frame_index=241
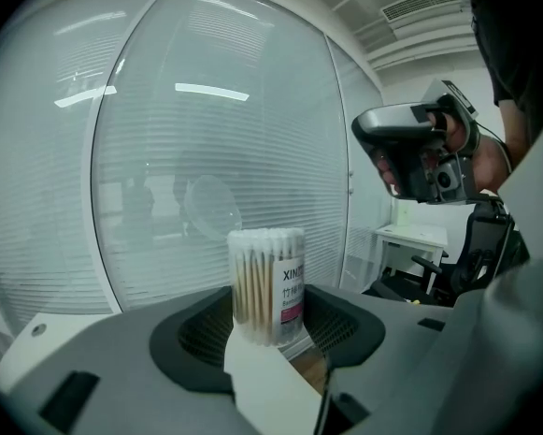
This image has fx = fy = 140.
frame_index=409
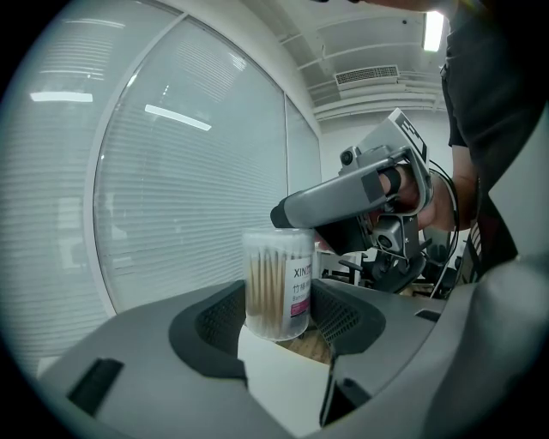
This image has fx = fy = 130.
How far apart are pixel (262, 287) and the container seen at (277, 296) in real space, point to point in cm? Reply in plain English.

roughly 1.1cm

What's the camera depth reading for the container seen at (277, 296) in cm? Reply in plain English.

It's 7.5cm away.

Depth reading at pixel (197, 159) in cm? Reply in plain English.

About 42.8cm from the camera.

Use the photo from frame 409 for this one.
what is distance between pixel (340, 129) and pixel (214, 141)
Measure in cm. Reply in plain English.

About 209.7cm.

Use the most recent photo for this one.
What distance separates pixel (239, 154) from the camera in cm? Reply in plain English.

Estimated at 59.6cm.

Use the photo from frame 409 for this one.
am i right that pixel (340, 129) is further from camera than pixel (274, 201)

yes

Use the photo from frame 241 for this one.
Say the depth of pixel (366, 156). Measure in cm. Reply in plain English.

Roughly 83.1cm from the viewpoint.

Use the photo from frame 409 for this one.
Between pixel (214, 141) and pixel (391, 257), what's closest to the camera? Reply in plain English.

Pixel (214, 141), I think.

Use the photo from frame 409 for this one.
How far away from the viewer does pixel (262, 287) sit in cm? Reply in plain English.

About 7.8cm from the camera.

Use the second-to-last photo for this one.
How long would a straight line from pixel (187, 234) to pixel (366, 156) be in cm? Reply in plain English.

Somewhere around 111.2cm.

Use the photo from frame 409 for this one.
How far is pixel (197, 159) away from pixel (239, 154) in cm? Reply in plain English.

Best guess: 22.5cm.

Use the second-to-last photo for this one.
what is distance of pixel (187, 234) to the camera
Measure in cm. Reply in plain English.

34.3cm from the camera.

